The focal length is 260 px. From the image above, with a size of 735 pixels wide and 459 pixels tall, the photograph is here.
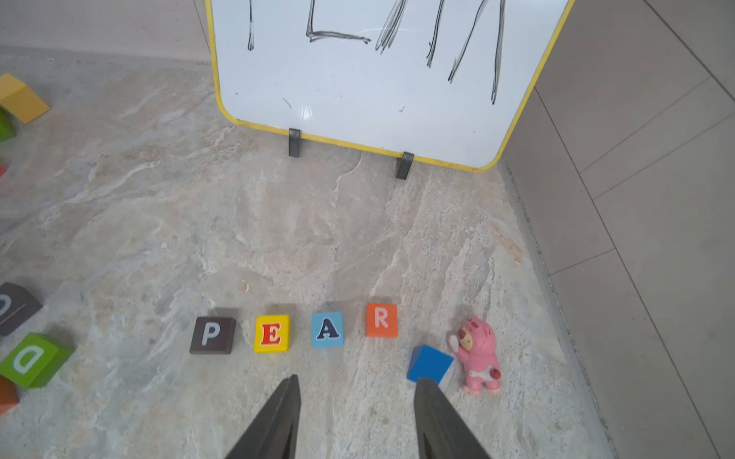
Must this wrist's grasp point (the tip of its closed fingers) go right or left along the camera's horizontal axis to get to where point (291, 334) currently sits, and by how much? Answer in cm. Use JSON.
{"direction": "left", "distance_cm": 6.5}

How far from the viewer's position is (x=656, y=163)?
264 millimetres

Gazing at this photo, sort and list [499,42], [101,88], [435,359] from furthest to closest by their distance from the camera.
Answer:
[101,88]
[499,42]
[435,359]

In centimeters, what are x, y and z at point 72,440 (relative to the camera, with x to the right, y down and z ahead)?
(-22.5, 14.5, 20.2)

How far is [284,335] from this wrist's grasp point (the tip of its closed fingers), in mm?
158

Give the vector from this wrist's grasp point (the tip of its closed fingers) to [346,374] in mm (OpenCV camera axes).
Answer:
(-10, 67, 153)

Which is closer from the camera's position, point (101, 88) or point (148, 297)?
point (148, 297)

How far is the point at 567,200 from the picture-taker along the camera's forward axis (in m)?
0.35

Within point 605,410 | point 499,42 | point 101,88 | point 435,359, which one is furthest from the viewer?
point 101,88

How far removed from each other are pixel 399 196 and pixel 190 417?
0.990ft

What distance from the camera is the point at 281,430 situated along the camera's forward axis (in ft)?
0.22

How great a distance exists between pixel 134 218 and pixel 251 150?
0.14 metres

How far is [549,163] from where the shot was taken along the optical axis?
0.38 m

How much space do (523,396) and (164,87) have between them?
56.2 centimetres

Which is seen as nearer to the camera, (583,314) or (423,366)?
(423,366)

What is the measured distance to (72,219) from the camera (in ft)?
0.88

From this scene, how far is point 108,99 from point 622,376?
695mm

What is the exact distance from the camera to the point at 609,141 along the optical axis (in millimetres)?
305

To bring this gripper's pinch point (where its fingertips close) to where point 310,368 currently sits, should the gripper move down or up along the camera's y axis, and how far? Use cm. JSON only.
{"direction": "down", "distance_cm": 6.1}

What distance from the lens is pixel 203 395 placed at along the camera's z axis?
22.6 centimetres

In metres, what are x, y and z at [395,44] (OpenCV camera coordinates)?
(0.041, -0.195, 0.270)

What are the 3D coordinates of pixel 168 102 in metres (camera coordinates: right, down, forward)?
(-0.251, -0.176, 0.344)

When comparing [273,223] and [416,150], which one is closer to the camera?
[273,223]

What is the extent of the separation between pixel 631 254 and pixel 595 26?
10.29 inches

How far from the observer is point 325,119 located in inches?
12.23

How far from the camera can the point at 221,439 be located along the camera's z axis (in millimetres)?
216

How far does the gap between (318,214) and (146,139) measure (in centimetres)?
23.0
